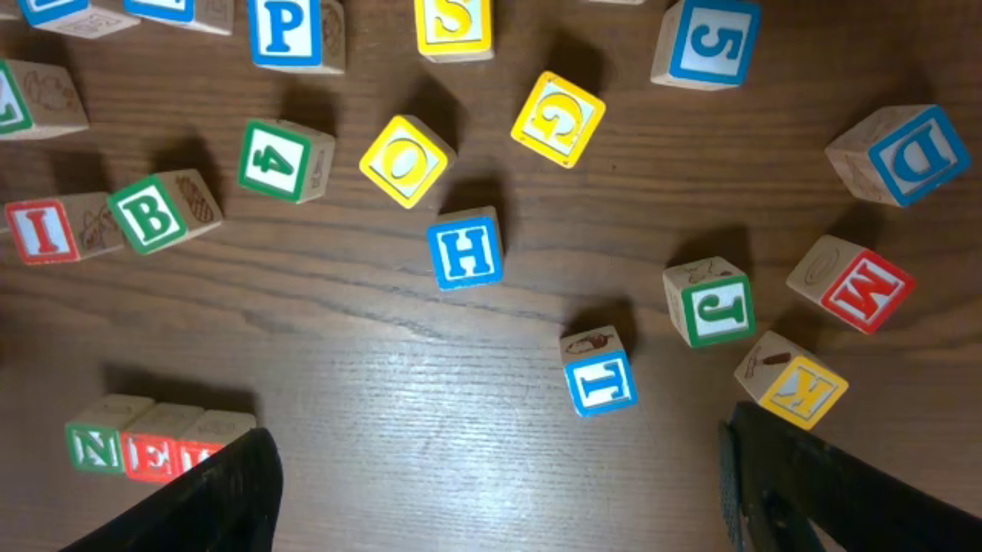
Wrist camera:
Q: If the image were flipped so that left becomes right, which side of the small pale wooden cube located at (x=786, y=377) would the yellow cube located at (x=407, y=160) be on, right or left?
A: Right.
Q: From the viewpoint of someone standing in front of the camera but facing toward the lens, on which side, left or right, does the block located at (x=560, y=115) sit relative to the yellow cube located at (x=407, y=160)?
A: Left.
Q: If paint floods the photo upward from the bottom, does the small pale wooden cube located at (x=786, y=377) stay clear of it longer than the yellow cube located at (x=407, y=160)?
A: No.
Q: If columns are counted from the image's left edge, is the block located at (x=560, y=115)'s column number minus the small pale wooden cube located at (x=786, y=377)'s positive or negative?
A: Negative.
